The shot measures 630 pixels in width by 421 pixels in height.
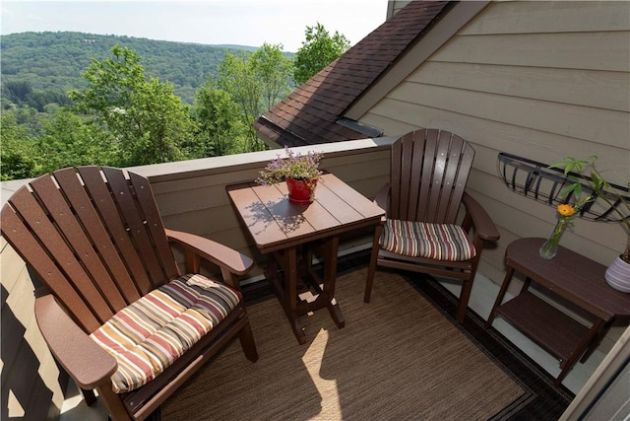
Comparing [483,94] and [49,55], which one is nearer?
[483,94]

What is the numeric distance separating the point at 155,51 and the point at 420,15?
28.5 meters

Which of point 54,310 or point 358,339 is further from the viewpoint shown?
point 358,339

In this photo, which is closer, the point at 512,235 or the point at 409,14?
the point at 512,235

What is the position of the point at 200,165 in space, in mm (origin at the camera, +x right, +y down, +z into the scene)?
(-644, -254, 1655)

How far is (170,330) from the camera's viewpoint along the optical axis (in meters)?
1.23

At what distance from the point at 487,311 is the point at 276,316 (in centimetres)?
143

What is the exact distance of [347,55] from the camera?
15.2ft

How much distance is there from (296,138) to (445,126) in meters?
2.33

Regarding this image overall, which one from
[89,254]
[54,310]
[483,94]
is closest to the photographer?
[54,310]

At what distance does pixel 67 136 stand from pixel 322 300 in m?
16.5

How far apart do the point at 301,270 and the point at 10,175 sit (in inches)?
593

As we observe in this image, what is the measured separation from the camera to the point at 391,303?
2.05 meters

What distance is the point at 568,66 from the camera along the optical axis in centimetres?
154

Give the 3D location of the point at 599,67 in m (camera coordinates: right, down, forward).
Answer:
(1.39, -0.69, 1.43)

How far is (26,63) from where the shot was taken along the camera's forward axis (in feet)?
57.3

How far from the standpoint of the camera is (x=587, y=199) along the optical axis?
139cm

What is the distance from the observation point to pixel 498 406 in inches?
57.4

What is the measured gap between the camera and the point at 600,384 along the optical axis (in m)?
0.86

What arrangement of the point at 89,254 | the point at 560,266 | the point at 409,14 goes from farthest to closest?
the point at 409,14 → the point at 560,266 → the point at 89,254

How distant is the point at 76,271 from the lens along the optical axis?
1.22 meters

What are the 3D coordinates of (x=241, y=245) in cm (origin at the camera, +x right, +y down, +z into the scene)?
(-50, 23, 201)
